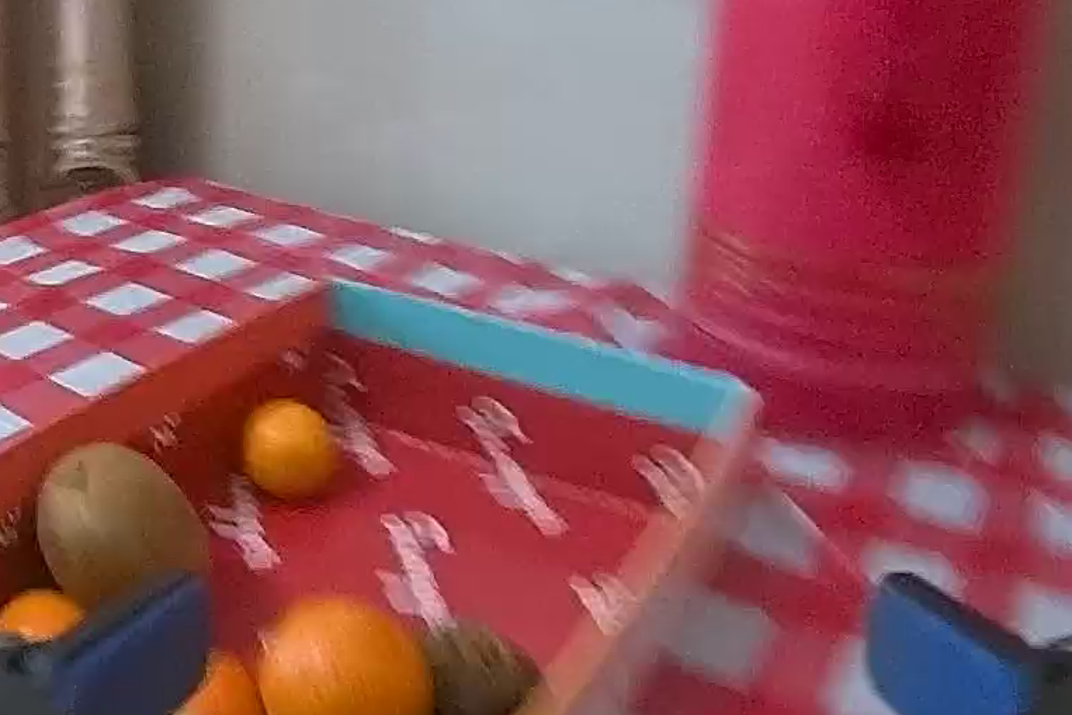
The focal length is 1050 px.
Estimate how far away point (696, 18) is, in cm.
54.2
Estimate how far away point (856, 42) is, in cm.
35.1
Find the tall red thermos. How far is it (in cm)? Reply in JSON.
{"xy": [880, 16], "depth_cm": 34.0}
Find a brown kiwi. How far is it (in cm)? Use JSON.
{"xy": [121, 521], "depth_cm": 25.6}
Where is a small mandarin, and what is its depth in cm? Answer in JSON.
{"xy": [290, 451], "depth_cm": 34.1}
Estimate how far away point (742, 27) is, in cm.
39.2
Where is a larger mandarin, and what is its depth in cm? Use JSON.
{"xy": [346, 676], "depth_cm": 21.7}
